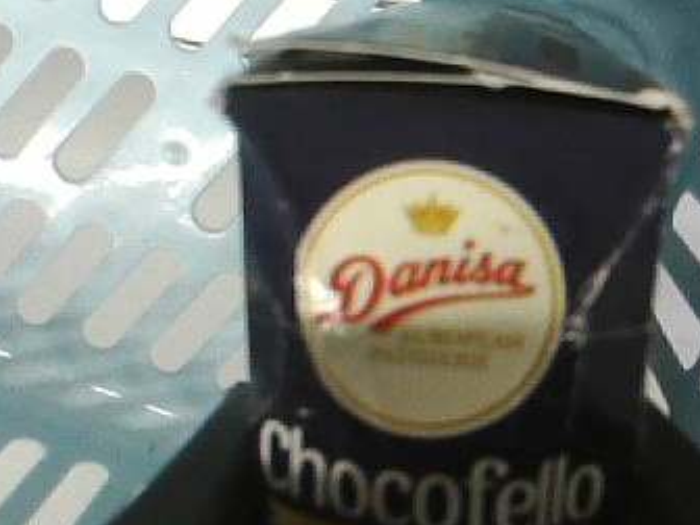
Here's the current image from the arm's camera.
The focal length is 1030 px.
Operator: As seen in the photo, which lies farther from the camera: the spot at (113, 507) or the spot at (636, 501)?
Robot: The spot at (113, 507).
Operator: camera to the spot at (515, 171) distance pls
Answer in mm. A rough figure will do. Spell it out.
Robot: Eighty-four millimetres.
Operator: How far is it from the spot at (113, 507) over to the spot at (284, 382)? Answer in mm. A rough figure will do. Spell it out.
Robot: One hundred fifty-five millimetres.
